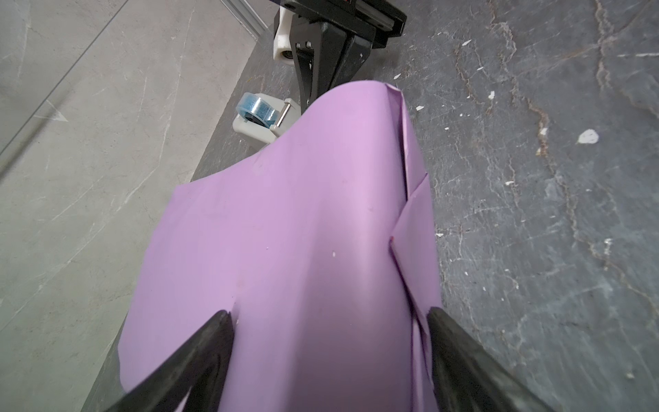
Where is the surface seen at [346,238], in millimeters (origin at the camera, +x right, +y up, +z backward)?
(6, -14, -78)

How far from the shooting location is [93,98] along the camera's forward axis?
1.312 feet

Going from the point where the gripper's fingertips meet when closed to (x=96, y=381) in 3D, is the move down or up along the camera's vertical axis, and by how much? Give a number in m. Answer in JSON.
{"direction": "down", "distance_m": 0.223}

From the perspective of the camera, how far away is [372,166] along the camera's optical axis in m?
0.09

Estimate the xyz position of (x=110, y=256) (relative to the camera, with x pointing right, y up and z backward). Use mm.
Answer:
(-385, -101, -404)

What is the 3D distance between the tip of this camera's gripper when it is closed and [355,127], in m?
0.08

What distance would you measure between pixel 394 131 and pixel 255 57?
0.58m

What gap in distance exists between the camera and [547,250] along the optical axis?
0.10 m

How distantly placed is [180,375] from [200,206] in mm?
140

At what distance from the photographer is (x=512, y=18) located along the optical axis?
165 mm

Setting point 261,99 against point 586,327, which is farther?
point 261,99

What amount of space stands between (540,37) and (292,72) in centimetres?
31.6

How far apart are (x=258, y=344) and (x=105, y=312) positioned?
49.7 centimetres

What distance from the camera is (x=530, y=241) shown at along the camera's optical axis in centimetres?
10.9

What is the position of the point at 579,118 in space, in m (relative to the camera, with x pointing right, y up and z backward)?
(0.127, 0.036, -0.117)

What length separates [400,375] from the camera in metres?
0.07

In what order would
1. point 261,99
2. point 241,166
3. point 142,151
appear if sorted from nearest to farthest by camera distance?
point 241,166 < point 261,99 < point 142,151

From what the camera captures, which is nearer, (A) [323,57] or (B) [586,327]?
(B) [586,327]

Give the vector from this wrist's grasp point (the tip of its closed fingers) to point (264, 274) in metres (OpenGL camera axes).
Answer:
(-0.026, 0.021, -0.001)

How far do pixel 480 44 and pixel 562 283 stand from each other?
160 mm

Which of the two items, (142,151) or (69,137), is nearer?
(69,137)

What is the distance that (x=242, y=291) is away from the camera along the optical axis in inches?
3.92

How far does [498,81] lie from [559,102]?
0.123 ft

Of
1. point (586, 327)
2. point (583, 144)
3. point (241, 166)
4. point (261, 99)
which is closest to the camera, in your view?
point (586, 327)

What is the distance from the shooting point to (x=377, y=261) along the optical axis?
0.07 m

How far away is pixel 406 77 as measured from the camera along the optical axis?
0.21m

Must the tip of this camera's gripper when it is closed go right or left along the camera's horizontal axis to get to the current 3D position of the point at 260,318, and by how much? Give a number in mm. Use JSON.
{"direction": "left", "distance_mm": 25}
